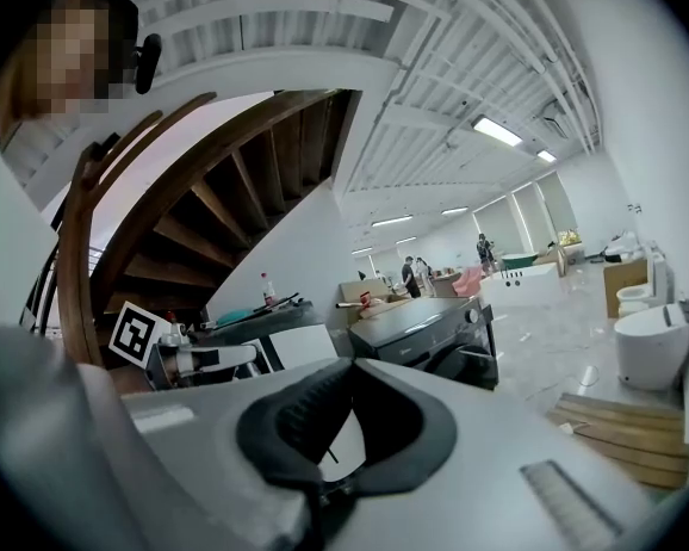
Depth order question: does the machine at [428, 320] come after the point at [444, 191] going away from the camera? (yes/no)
no

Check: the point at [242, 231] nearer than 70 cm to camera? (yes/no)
no

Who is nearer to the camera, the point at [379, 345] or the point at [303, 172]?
the point at [379, 345]

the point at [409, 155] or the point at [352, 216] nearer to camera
the point at [409, 155]

